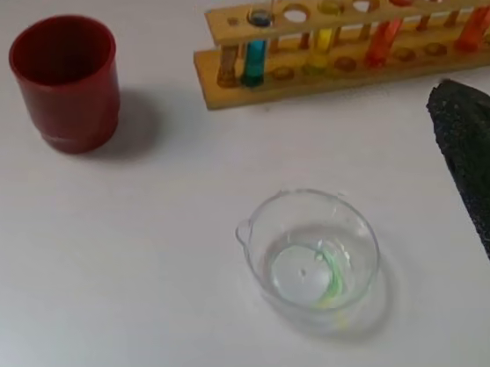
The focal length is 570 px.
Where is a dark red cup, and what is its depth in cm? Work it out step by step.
Position in the image: (61, 53)
Opposite edges: (48, 17), (99, 146)
Span in the image = sqrt((99 - 48)**2 + (146 - 17)**2) = 139 px
Actual span ~ 11.1 cm
Distance from the camera = focal length * actual span / span in the image = 570 * 11.1 / 139 = 45.5 cm
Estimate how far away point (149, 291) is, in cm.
39.5
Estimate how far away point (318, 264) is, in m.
0.40
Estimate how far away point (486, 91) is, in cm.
49.5
